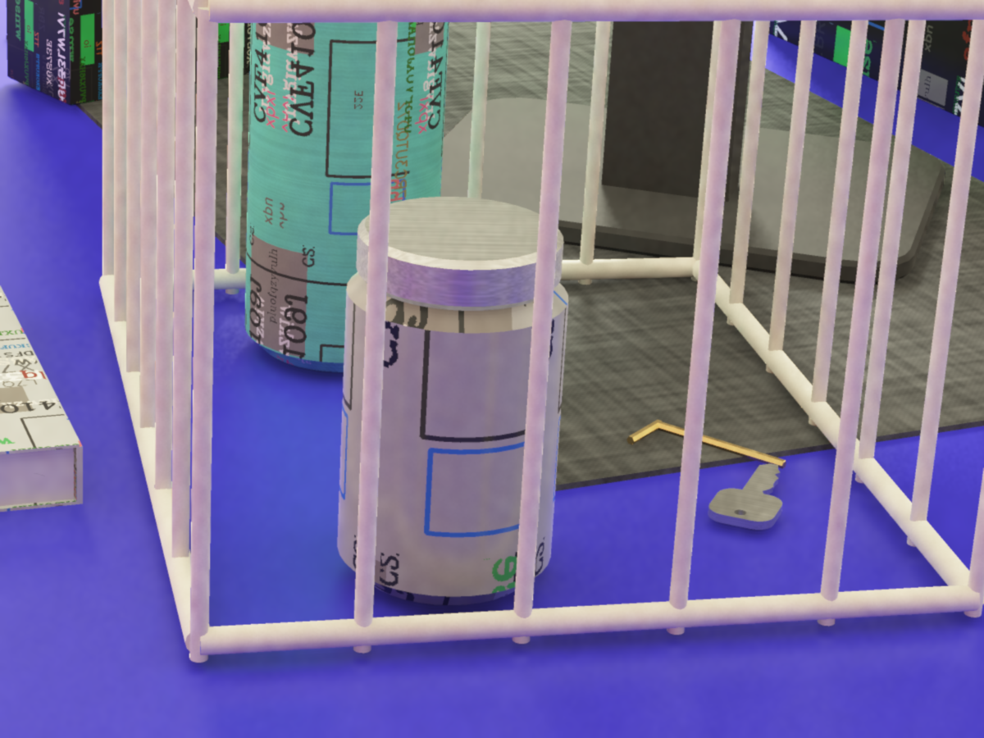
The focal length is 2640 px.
Q: Give me the depth of the hex key near (706, 442). Report lengths in inches. Leave out the unit.
A: 35.4
Q: Does the spot at (355, 109) appear closer to the camera than the jar near (451, 399) in this picture?
A: no
Q: Is the camera closer to the spot at (512, 198) than to the spot at (217, 365)?
A: no
Q: depth from camera for the spot at (243, 216)
Report lengths in inches. Leave out the unit.
A: 43.1
Q: What depth would a depth sensor at the camera report for the spot at (501, 271)? Report lengths in inches. Leave out the unit.
A: 29.1
Q: Camera distance of the spot at (190, 625)? Report lengths in inches. Leave out the unit.
A: 29.0
